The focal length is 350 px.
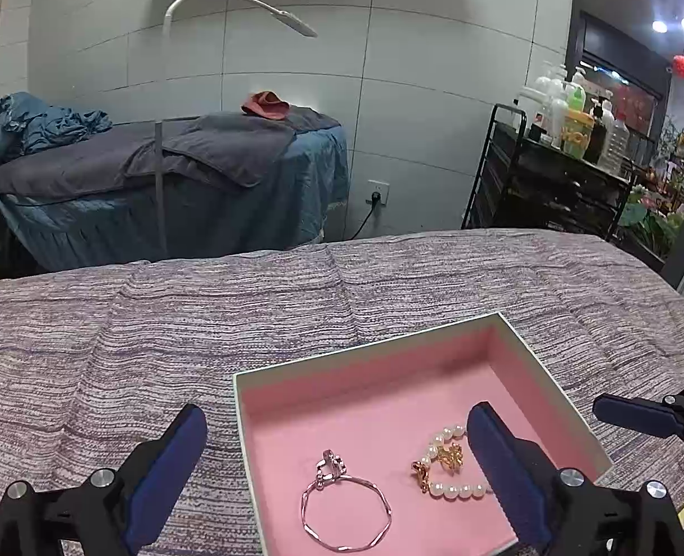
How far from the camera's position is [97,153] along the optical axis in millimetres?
827

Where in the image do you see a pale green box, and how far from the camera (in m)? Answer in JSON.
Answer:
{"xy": [245, 450], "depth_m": 0.155}

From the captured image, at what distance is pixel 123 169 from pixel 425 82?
103.7 centimetres

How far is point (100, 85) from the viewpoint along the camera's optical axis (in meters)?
1.316

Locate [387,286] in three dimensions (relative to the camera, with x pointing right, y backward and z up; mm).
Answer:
(46, -348, -8)

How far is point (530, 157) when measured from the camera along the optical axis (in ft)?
2.353

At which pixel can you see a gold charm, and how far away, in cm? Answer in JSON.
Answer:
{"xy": [447, 471], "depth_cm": 19.2}

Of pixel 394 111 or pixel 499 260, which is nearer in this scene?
pixel 499 260

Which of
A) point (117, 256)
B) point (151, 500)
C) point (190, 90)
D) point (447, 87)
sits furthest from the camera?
point (190, 90)

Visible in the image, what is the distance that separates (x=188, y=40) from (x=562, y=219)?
5.237 feet

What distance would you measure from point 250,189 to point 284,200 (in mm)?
95

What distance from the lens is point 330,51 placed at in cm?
111.4

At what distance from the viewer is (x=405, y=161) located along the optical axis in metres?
1.289

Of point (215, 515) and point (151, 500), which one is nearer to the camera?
point (151, 500)

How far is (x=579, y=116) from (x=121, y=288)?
3.223 ft

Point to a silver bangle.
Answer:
[346, 512]

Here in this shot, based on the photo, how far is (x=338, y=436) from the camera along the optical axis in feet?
0.704

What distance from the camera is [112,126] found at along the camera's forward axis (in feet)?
4.376

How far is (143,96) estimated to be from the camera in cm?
133.2

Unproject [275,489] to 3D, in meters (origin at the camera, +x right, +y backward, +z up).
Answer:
(-0.041, -0.181, -0.129)

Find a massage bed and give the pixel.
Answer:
(167,171)
